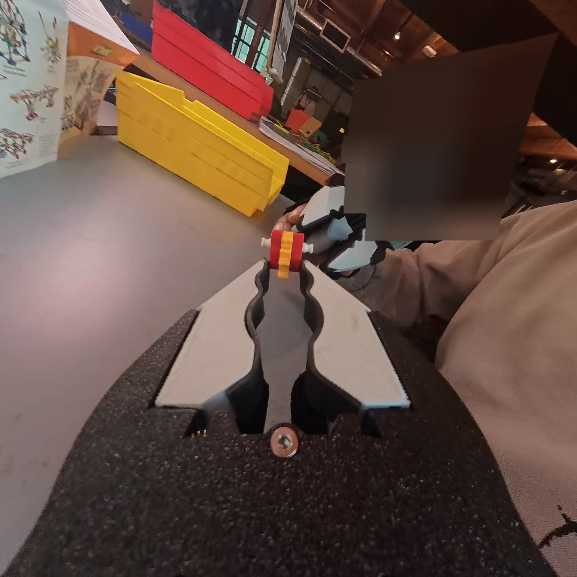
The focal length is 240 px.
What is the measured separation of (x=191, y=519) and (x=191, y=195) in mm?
461

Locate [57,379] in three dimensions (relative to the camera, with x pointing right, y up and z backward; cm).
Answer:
(-14.2, -5.6, -14.9)

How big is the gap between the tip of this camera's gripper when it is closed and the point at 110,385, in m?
0.141

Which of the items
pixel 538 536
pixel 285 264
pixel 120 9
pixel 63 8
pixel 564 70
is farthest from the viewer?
pixel 564 70

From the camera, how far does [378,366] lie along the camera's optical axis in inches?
2.91

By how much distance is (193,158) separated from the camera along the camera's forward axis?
1.395 ft

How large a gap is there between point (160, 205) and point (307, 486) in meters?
0.392

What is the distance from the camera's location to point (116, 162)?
1.237 feet

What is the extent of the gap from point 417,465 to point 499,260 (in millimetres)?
385

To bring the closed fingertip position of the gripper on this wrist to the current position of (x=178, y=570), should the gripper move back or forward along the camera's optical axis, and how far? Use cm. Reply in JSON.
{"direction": "back", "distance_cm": 11.6}

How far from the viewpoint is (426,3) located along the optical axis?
2890mm

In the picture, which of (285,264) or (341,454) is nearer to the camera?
(341,454)

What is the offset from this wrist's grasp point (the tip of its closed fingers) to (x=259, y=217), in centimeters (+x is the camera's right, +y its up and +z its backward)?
(-6.0, 13.5, -35.5)

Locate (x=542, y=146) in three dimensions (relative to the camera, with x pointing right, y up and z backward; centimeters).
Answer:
(471.8, 264.5, -450.0)

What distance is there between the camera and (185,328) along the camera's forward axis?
0.285ft

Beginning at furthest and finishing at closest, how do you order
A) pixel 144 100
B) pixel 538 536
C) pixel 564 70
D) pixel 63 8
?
pixel 564 70 → pixel 144 100 → pixel 63 8 → pixel 538 536

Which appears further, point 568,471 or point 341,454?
point 568,471

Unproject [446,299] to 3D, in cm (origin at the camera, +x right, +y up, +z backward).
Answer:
(25.5, -1.7, -39.1)

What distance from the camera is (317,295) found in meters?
0.105

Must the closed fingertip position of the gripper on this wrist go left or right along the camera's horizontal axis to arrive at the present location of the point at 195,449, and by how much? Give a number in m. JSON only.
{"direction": "left", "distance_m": 0.019}

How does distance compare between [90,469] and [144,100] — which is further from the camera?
[144,100]

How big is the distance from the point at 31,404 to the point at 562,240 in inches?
18.24

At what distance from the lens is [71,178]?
29.5 cm

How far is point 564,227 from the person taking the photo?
271 mm

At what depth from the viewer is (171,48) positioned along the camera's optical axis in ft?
1.923

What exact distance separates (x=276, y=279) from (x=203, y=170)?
25.2cm
